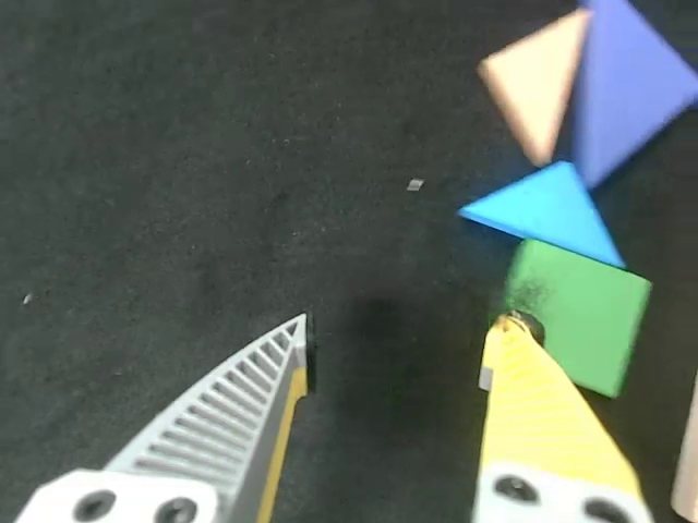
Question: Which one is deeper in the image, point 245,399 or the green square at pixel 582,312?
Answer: The green square at pixel 582,312

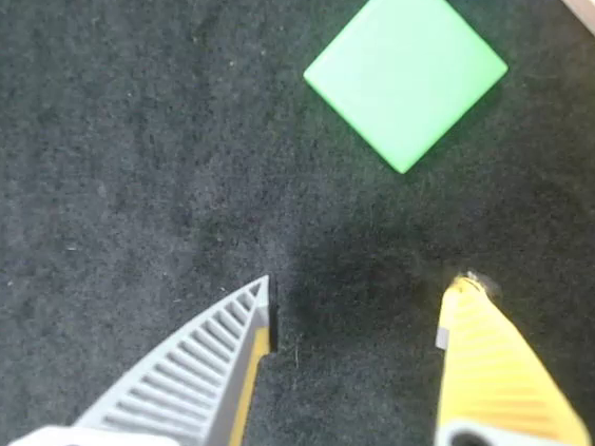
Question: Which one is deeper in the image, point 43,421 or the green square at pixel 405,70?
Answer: Point 43,421

